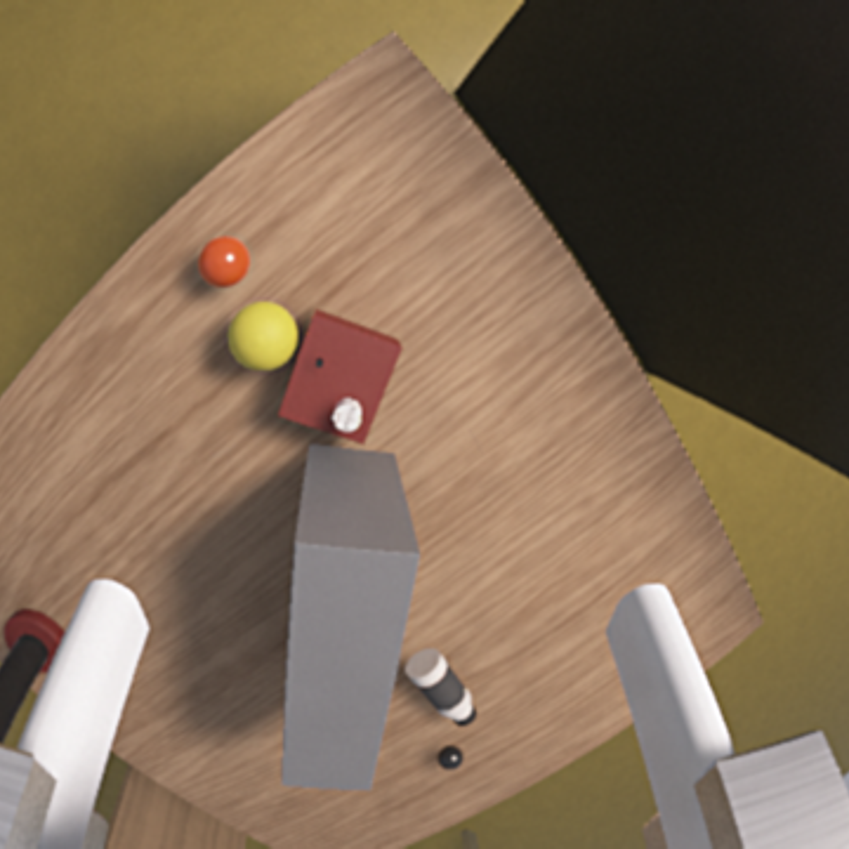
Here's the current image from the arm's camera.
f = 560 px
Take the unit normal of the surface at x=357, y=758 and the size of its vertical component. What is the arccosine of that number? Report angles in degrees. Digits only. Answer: 0
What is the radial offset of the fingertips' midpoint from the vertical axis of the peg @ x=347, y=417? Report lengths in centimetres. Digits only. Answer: 6.4
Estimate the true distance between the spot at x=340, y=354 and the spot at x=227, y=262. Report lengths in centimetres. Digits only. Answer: 11.6
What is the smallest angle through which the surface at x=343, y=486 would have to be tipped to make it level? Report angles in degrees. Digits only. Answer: 90
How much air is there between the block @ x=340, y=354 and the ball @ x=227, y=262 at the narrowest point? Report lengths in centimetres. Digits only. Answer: 6.5
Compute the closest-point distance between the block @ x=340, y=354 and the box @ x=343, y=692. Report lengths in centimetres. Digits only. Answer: 2.0
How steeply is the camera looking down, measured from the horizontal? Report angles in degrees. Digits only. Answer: 70
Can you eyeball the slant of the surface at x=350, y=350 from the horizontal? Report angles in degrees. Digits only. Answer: 0
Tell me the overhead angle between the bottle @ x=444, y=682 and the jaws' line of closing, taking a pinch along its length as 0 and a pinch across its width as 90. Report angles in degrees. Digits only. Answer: 59
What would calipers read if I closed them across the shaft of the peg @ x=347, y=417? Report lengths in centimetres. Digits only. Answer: 2.1
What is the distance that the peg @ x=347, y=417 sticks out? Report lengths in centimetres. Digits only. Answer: 1.8
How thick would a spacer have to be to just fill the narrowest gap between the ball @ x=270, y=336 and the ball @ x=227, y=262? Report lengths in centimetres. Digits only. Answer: 2.0
